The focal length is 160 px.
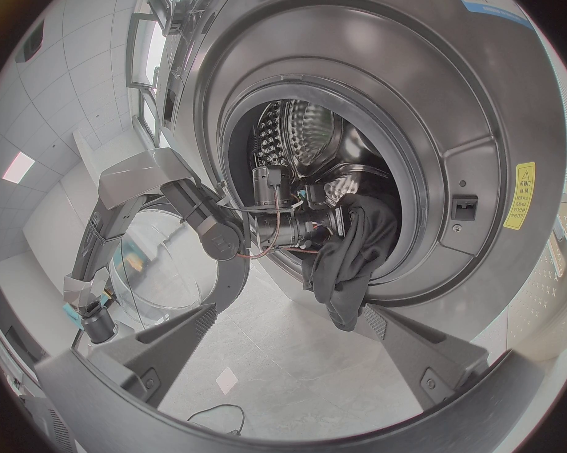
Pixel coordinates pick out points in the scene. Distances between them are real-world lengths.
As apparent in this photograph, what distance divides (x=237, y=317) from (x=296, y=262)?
567mm

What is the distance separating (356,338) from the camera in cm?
40.7

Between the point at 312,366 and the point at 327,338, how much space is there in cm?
10.3

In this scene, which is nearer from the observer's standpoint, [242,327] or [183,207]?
[183,207]

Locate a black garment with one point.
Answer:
(353, 259)

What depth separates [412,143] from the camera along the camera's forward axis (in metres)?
0.087

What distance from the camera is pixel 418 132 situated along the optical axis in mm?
80

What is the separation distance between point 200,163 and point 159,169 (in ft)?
0.598

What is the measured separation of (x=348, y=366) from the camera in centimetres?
34.8

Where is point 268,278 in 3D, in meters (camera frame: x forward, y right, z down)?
(0.842, -0.084, 0.285)

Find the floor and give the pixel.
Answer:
[215, 413]

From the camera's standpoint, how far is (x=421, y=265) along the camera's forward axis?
14.3cm

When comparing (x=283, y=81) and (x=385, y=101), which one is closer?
(x=385, y=101)

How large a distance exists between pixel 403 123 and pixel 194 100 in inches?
11.07

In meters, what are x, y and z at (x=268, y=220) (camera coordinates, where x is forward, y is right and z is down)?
(0.206, -0.019, -0.008)

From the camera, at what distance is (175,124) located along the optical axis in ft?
0.916

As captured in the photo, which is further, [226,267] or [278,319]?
[278,319]

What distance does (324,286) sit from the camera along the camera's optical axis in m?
0.208

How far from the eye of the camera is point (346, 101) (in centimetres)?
9.5
